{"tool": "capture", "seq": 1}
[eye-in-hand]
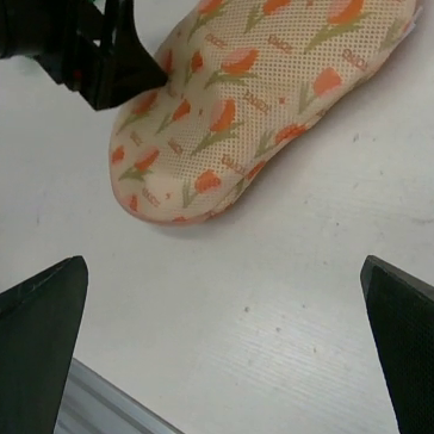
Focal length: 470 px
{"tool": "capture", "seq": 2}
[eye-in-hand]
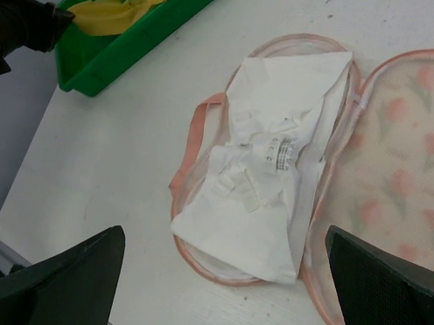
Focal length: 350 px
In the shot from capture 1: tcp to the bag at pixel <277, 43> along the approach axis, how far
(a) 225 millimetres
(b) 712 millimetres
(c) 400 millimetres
(a) 225 millimetres
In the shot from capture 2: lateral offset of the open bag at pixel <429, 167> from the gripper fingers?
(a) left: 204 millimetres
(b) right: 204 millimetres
(b) right: 204 millimetres
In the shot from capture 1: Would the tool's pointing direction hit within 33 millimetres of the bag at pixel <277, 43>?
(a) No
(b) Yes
(a) No
